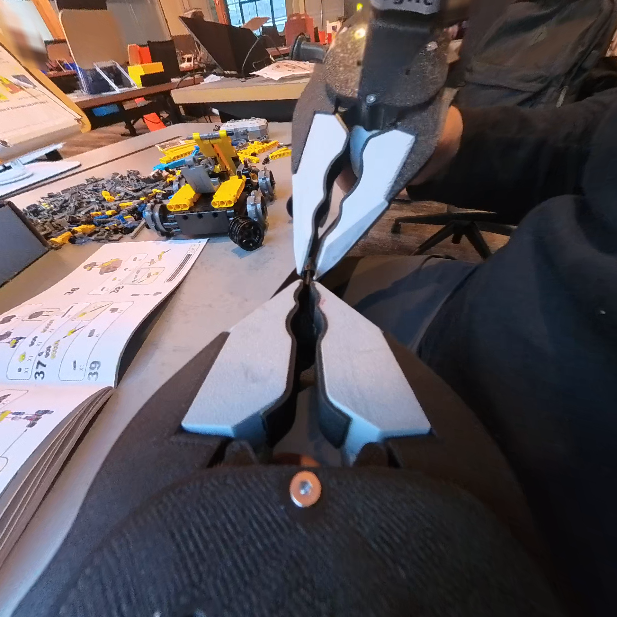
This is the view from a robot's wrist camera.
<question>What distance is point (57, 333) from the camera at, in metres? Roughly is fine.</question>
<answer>0.18 metres.</answer>
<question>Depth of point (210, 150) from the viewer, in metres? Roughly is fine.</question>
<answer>Maybe 0.32 metres.</answer>
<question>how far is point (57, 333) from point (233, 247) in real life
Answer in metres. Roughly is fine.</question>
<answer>That's roughly 0.16 metres.</answer>
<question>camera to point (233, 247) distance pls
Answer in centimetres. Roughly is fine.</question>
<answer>It's about 27 centimetres away.</answer>
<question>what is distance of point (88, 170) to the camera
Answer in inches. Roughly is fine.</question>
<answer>I'd estimate 21 inches.</answer>
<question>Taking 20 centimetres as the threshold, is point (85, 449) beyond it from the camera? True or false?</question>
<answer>False.</answer>
